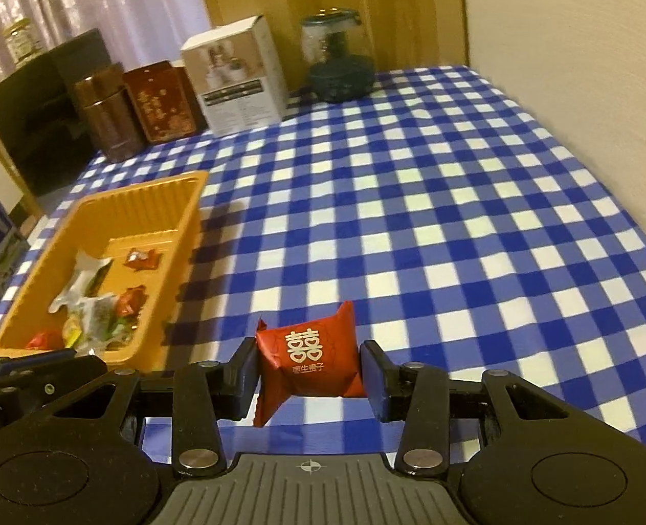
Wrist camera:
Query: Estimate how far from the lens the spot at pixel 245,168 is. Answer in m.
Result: Around 0.561 metres.
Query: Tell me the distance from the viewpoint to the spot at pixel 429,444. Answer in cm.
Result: It's about 6.2 centimetres away.
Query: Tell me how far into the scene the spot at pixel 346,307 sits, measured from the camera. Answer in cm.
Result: 15.3 centimetres.
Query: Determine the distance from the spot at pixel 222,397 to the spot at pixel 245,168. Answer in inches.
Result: That's roughly 20.1 inches.
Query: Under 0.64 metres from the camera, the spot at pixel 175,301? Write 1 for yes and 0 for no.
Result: 1
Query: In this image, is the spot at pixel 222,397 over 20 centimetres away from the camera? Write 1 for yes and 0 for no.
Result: 0
